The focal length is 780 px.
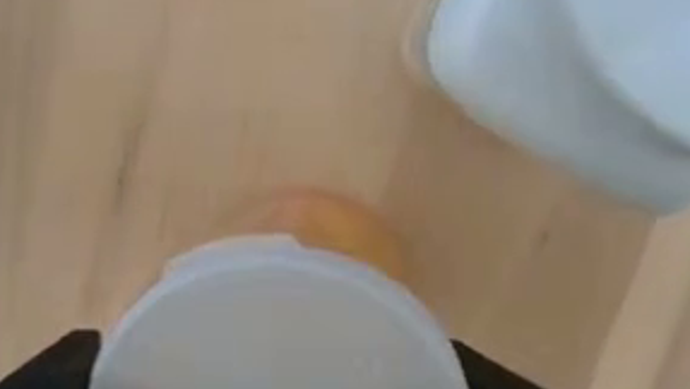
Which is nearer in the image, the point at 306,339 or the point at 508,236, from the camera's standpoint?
the point at 306,339

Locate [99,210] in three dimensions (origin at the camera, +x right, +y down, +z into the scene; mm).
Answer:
(-48, 3, 146)

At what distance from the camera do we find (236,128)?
144mm

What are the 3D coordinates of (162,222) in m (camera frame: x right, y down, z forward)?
(-0.035, 0.005, 0.147)

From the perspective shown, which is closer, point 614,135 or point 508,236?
point 614,135

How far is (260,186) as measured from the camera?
0.476 ft

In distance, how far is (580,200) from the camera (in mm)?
146

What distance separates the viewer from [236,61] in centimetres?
14.1

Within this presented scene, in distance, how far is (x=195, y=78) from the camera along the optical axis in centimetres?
14.2

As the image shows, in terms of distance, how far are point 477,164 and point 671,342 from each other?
0.048 m

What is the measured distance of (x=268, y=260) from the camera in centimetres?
7.7

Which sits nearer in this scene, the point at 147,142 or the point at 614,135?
the point at 614,135

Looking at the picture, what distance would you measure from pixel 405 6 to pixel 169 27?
1.64 inches

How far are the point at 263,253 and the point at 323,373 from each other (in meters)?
0.013

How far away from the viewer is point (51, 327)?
0.150 m

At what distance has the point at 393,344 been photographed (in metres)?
0.078

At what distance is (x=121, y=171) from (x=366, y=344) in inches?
3.25

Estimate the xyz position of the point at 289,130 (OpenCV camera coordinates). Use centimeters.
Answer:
(-1.1, -1.2, 14.4)

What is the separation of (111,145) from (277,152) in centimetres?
3.2

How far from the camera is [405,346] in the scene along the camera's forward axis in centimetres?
7.8

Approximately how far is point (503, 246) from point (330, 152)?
0.036 meters
